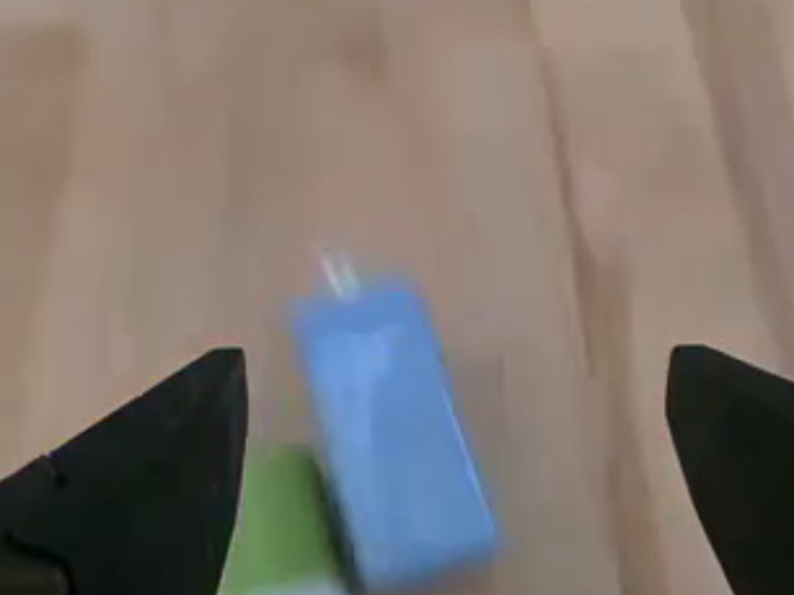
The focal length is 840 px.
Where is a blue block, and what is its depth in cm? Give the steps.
Position in the image: (417, 518)
Edge pixels: (353, 293), (433, 574)
Size in the image = sqrt((433 - 353)**2 + (574 - 293)**2) = 292 px
Real size ~ 5.5 cm
Depth = focal length * real size / size in the image = 840 * 5.5 / 292 = 15.8 cm
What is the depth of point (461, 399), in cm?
20.5
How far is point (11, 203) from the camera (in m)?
0.235
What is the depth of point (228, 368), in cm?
9.8
